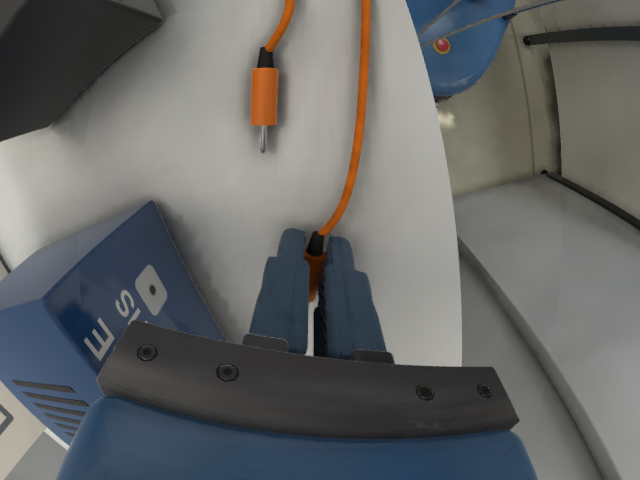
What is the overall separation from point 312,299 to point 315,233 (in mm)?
35

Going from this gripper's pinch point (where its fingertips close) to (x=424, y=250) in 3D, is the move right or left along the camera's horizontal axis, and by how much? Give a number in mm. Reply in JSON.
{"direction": "right", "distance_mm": 65}

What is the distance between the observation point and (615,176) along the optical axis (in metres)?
0.631

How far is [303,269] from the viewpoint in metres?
0.116

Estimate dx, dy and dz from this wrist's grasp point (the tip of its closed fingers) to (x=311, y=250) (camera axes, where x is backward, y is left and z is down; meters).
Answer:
(0.012, 0.000, -0.004)

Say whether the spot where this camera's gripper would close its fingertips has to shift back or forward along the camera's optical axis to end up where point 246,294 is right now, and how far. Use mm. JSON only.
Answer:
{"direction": "forward", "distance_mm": 31}

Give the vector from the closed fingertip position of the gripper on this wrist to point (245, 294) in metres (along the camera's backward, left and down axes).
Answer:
(-0.031, 0.042, 0.025)

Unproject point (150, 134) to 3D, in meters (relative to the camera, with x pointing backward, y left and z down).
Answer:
(-0.138, 0.089, -0.055)

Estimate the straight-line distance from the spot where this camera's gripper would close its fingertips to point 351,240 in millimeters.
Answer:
27

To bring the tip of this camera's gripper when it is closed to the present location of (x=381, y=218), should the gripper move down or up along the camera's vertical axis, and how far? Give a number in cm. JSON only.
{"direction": "up", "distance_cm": 2.0}

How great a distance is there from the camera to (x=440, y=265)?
0.176 meters

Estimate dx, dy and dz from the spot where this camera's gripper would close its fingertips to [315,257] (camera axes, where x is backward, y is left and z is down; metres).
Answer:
(0.012, -0.002, -0.001)

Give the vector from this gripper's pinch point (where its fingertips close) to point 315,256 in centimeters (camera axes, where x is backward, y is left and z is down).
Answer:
(1.1, -0.2, -0.1)

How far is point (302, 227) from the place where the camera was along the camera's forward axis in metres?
0.164

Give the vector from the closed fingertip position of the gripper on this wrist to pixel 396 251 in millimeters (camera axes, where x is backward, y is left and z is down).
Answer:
(-18, -48, -2)

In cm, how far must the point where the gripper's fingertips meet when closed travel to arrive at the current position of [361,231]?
3.2

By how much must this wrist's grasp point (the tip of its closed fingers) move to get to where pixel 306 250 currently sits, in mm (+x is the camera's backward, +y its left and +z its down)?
(9, 2, -4)

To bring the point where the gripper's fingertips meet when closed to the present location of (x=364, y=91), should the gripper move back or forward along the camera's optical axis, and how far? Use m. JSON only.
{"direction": "back", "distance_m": 0.035}
